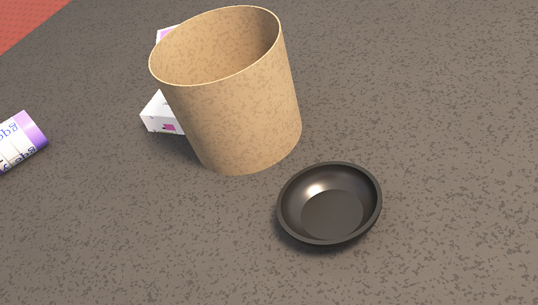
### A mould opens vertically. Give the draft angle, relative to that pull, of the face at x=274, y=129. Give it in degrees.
about 2 degrees

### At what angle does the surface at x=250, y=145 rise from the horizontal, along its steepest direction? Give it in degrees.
about 88 degrees

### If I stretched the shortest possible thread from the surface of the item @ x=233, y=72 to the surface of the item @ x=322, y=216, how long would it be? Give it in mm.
about 44 mm

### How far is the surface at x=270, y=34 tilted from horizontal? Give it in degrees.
about 88 degrees

